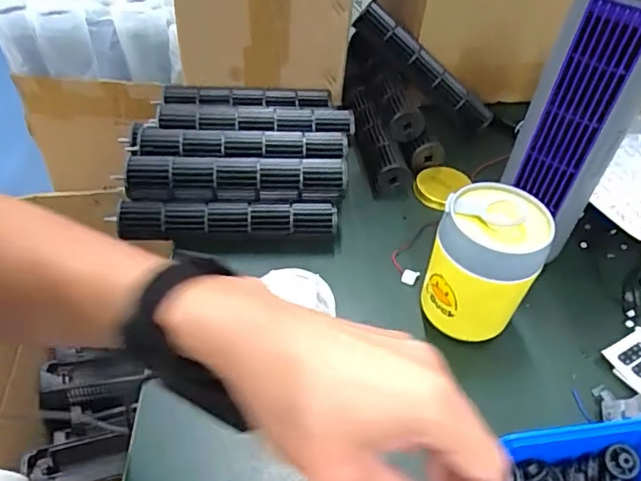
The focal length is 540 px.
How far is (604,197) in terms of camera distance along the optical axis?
0.577 meters

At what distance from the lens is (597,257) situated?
2.043 ft

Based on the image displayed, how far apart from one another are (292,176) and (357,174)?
0.407ft

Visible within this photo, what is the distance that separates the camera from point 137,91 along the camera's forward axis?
48.19 inches

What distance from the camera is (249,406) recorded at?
0.802 feet

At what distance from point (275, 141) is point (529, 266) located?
31.1 centimetres

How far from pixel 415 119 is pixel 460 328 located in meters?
0.285

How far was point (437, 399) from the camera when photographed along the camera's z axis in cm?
23.4

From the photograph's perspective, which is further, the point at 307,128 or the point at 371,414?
the point at 307,128

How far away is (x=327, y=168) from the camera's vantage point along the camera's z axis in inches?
23.02

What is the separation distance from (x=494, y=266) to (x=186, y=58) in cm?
53.3

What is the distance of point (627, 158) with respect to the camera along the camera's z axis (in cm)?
63.4

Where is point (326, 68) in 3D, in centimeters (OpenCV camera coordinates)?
(0.8, -24.6, 77.1)

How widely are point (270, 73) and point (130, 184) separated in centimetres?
30.3

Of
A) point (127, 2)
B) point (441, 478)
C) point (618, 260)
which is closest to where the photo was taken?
point (441, 478)

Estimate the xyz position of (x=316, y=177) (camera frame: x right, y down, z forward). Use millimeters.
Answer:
(-4, -68, 579)

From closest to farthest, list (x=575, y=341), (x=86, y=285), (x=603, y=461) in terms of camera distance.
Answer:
(x=86, y=285) → (x=603, y=461) → (x=575, y=341)

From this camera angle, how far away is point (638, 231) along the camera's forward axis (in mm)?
532

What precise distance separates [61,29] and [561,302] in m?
1.096

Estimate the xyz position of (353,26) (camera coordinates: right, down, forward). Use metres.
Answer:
(0.046, -0.295, 0.743)

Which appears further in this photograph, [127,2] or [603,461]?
[127,2]

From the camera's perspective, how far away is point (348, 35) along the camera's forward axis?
0.753 metres

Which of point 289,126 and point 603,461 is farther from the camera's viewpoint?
point 289,126
